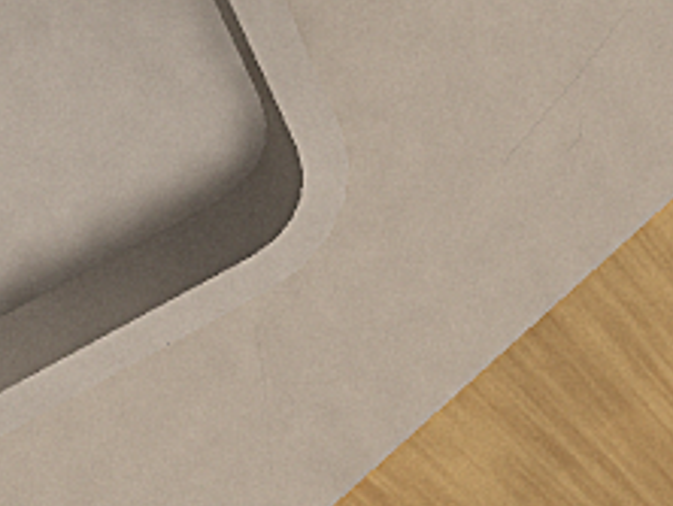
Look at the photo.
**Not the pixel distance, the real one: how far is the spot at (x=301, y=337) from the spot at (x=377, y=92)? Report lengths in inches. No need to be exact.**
Close to 2 inches.

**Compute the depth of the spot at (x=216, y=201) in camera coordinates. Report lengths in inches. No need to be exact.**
It's roughly 8 inches from the lens.

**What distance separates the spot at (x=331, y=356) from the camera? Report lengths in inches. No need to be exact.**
It's roughly 9 inches from the lens.

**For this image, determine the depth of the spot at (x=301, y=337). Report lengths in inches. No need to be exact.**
That's 9 inches.

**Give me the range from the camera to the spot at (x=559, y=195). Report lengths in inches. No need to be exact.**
The camera is 9 inches from the spot at (x=559, y=195).

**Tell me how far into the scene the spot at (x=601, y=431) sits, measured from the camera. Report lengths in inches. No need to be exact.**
It's about 10 inches away.

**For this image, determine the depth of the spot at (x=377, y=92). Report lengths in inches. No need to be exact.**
Its depth is about 8 inches.

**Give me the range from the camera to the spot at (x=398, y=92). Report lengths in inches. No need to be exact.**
8 inches from the camera.

